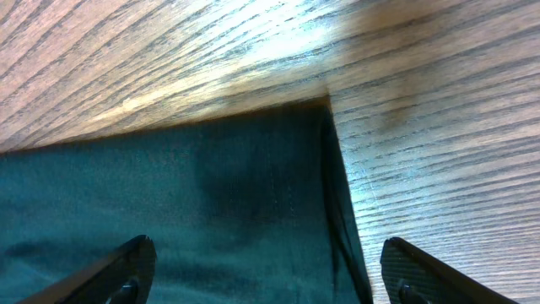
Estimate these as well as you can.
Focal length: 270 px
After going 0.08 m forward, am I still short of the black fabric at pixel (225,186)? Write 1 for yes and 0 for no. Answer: 0
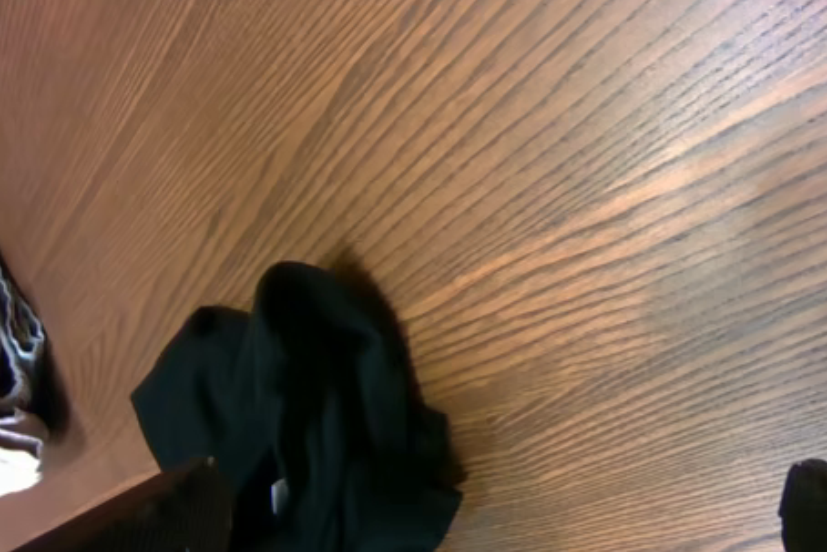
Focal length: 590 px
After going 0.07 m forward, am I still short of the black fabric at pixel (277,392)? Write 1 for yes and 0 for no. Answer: 1
